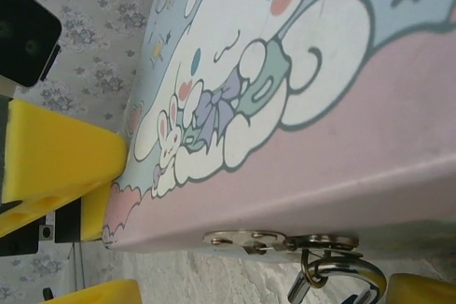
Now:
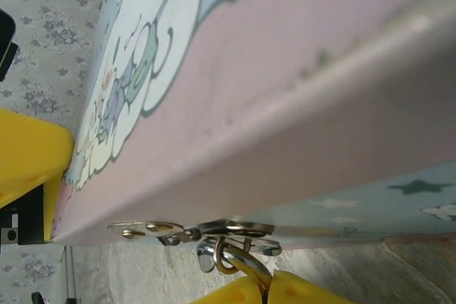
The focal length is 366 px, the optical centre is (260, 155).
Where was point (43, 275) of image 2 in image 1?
[50, 271]
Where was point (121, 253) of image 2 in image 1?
[139, 254]
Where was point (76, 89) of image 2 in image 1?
[92, 88]
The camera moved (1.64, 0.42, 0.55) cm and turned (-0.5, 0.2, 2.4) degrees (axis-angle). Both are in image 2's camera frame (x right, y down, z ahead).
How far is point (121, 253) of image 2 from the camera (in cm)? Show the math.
Match in image 1: (139, 254)
Lens distortion: small
Corrected for the turn = (139, 254) rotated by (0.5, -0.2, -2.4) degrees = (142, 256)
Disparity in x = 142 − 121 = 21 px
Pixels from centre = 142 − 260 = -118 px
Depth = (focal length × move right − pixels from centre × move ahead) / disparity = (366 × 1.64 − (-118) × 0.55) / 21 = (600.24 − (-64.9)) / 21 = 665.14 / 21 = 31.7 cm
